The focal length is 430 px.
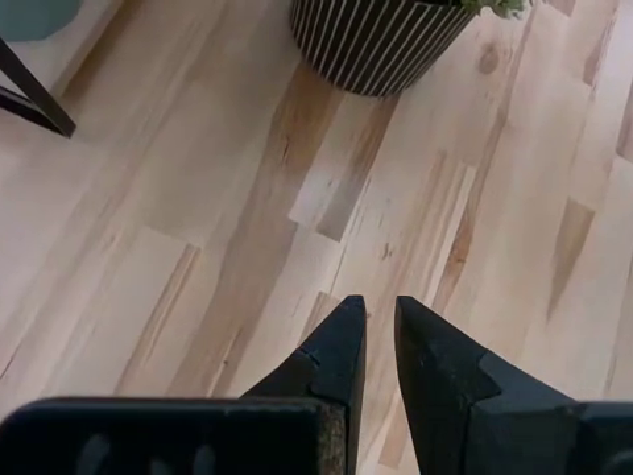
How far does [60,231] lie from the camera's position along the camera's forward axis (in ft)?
0.967

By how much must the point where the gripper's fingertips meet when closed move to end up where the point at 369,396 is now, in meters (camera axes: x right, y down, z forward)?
(0.022, 0.098, 0.206)

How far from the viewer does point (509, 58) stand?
15.65 inches

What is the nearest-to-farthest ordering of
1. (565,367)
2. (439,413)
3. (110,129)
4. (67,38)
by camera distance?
(439,413)
(67,38)
(110,129)
(565,367)

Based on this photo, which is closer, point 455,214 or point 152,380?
point 152,380

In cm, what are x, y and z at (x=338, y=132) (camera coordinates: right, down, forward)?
(1.8, -8.5, 34.8)

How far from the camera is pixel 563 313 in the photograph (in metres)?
0.360

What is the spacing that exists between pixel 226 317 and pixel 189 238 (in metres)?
0.062

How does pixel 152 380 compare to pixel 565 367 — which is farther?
pixel 565 367

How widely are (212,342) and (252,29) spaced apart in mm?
246

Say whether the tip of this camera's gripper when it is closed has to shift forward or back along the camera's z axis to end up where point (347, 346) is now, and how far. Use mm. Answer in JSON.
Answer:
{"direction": "back", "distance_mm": 33}

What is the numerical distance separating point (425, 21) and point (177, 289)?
0.239m

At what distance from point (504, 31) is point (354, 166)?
0.217 meters

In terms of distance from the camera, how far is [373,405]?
0.314 meters

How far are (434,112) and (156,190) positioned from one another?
0.779 feet

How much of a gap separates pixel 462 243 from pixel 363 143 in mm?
118

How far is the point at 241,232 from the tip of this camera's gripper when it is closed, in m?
0.223

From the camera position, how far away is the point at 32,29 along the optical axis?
0.261 metres

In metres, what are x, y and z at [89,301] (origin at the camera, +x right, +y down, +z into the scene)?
(-0.150, 0.042, 0.291)

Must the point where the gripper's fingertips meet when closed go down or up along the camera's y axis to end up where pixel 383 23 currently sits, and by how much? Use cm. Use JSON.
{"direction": "up", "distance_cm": 15.5}

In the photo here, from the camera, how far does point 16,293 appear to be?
0.283 metres

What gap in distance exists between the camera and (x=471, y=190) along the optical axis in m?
0.363

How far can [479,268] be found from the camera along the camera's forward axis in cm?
35.1

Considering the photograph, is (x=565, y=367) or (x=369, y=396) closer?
(x=369, y=396)

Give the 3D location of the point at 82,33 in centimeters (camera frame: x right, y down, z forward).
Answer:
(-14.7, -12.8, 27.8)

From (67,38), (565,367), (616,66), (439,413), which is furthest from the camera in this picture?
(616,66)

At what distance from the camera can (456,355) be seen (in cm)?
7.1
